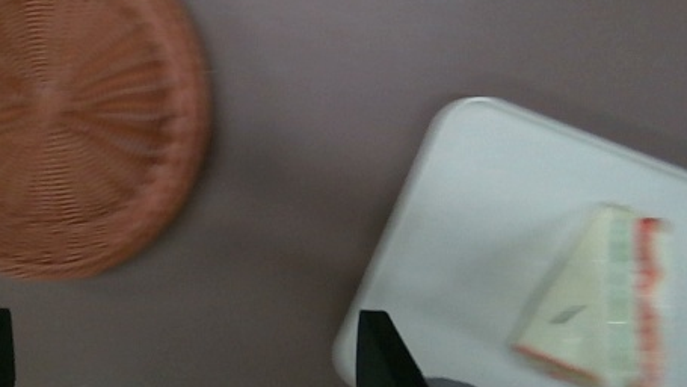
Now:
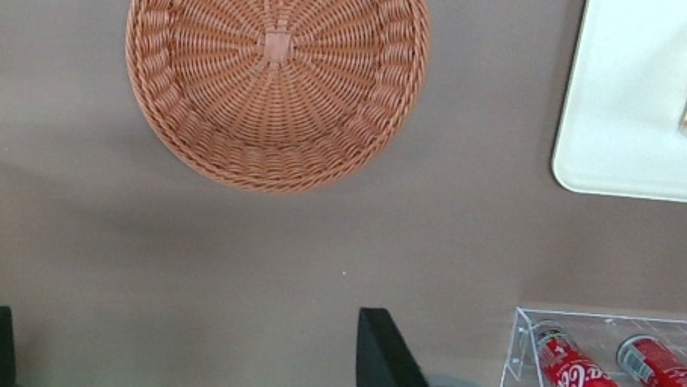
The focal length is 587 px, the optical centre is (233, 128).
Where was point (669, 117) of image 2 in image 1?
[499, 332]
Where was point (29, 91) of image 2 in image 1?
out of view
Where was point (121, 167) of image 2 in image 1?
out of view
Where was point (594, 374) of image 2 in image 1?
out of view
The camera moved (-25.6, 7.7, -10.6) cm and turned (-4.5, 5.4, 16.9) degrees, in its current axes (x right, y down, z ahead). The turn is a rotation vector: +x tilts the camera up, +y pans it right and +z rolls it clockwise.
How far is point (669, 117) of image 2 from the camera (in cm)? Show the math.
In image 1: (499, 332)
Lens distortion: small
Corrected for the turn = (499, 332) rotated by (4.5, -5.4, -16.9) degrees = (469, 203)
Disparity in x = 469 - 669 = -200 px
Pixels from centre = 469 - 233 = 236 px
Depth = (focal length * move right - pixels from centre * move ahead) / disparity = (587 * (-25.6) - 236 * (-10.6)) / (-200) = (-15027.2 - (-2501.6)) / (-200) = -12525.6 / (-200) = 62.6 cm
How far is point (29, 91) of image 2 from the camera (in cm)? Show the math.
In image 1: out of view, so can't triangulate
Estimated depth: about 64.2 cm
